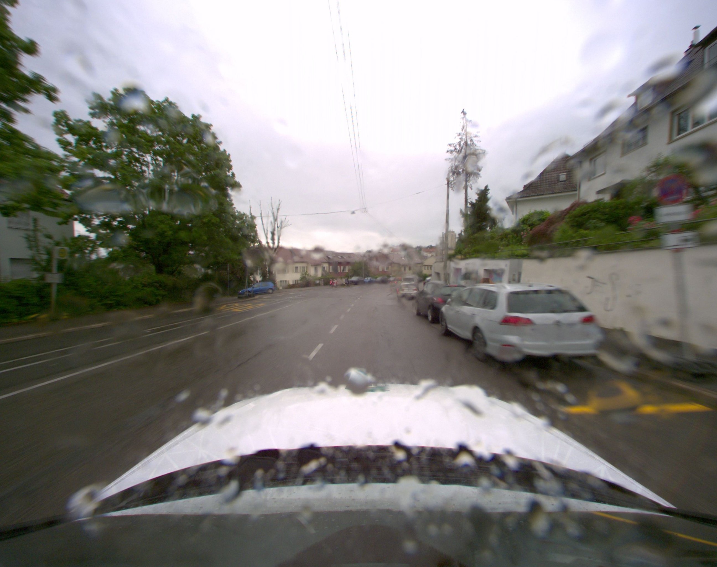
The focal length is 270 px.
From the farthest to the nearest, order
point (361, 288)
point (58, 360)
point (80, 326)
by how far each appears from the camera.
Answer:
point (361, 288), point (80, 326), point (58, 360)

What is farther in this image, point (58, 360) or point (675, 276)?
point (675, 276)

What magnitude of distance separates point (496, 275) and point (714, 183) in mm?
8397

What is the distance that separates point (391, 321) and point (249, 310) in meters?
7.51

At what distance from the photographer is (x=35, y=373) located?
4.52 m

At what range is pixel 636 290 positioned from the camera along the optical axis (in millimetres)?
6626

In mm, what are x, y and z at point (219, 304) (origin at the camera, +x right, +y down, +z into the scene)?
(-8537, 1303, 15910)

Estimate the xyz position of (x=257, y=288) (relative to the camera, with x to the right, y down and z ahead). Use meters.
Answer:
(-12.08, 0.78, 30.49)

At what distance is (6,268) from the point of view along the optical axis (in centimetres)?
1352

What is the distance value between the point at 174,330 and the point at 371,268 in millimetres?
67147

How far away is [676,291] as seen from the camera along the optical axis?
18.9ft

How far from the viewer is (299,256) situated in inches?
2387

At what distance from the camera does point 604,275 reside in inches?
298

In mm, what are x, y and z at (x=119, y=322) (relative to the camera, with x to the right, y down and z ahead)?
(-8649, 1429, 9496)

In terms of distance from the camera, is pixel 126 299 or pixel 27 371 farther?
pixel 126 299

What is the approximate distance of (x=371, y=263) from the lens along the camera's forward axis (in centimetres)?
7451

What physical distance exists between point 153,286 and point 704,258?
65.2ft

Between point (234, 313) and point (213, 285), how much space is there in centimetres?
829

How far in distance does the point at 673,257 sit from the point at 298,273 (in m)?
57.0

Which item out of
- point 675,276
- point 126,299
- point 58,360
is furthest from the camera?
point 126,299

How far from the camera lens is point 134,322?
31.3 feet

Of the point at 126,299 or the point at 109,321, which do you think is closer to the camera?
the point at 109,321

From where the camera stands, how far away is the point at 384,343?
668cm
